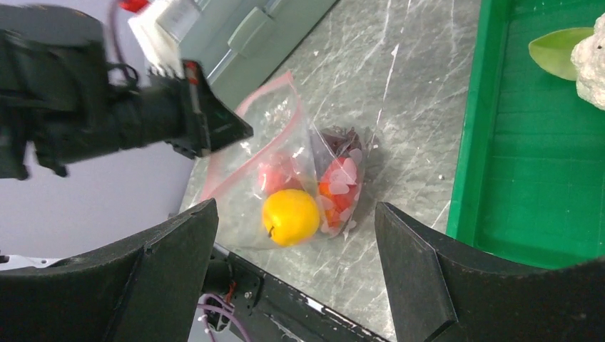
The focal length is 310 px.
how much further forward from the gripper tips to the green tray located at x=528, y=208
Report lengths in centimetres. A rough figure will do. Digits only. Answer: 10
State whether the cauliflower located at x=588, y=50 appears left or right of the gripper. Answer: right
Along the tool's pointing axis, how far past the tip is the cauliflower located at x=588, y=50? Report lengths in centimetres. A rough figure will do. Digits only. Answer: 20
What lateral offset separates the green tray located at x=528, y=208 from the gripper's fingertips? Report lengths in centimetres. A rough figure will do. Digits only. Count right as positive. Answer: 25
